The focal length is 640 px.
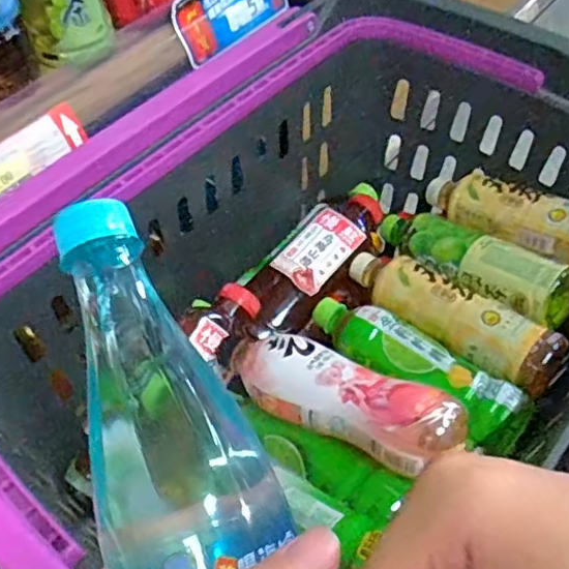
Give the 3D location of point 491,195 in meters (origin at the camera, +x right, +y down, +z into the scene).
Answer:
(0.204, -0.088, 0.626)

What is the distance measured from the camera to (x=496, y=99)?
61.9 centimetres

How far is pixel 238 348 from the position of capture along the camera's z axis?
0.540m

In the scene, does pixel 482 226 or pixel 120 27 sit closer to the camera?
pixel 120 27

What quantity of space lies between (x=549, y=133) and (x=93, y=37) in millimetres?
411

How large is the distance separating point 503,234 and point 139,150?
35.2 cm

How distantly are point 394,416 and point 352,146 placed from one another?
0.388m

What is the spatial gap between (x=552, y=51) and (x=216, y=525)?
535 mm

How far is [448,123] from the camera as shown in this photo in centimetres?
66.8

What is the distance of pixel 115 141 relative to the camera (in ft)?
1.650

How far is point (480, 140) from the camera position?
65.7cm

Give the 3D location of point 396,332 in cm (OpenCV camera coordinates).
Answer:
(10.0, 4.3, 56.3)

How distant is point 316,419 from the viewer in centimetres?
47.7

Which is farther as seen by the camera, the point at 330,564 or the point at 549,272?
the point at 549,272

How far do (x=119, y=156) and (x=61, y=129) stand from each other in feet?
0.151

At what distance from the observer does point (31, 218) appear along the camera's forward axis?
45.6 cm

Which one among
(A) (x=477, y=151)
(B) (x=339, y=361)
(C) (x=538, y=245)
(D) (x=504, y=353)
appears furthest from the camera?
(A) (x=477, y=151)

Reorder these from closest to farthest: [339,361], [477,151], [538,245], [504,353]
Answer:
[339,361]
[504,353]
[538,245]
[477,151]

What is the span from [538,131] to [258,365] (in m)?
0.353

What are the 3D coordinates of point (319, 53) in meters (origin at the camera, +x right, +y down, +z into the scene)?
(0.033, -0.217, 0.606)

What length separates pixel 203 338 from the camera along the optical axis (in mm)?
549

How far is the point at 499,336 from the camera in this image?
1.774ft
